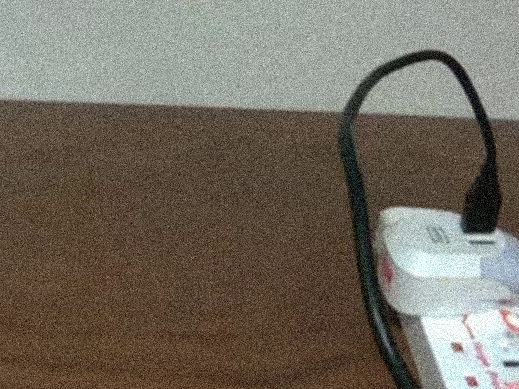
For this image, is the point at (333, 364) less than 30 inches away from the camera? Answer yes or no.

yes

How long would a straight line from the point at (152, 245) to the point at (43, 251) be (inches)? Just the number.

2.6

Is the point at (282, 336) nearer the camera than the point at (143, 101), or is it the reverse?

point at (282, 336)

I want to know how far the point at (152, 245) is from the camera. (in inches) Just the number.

16.7

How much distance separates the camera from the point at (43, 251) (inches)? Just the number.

16.2

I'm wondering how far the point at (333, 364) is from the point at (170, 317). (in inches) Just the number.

3.5

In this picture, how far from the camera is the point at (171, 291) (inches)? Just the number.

15.1

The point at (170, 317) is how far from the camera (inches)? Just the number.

14.3

